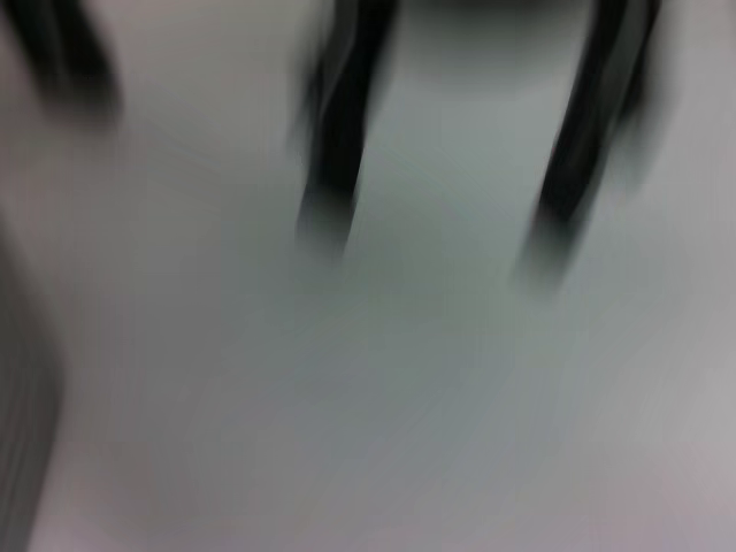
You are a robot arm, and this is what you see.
Guess how far pixel [698, 466] is from the lens.
1. 1164 millimeters 2. 332 millimeters 3. 504 millimeters 4. 766 millimeters
=> 2
Guess how far pixel [696, 485] is from the lens.
1. 327 millimeters 2. 215 millimeters 3. 754 millimeters 4. 496 millimeters
=> 1
Guess how far pixel [679, 332] is from the lens.
1. 36 millimeters 2. 368 millimeters 3. 170 millimeters 4. 78 millimeters
=> 2
Guess how far pixel [89, 399] is from the lens.
1. 452 millimeters 2. 229 millimeters 3. 635 millimeters 4. 322 millimeters
=> 4
Guess how far pixel [610, 250] is from the lens.
1. 85 millimeters 2. 182 millimeters 3. 390 millimeters
=> 3
Guess how far pixel [589, 447] is from the lens.
1. 332 millimeters 2. 161 millimeters 3. 78 millimeters
=> 1
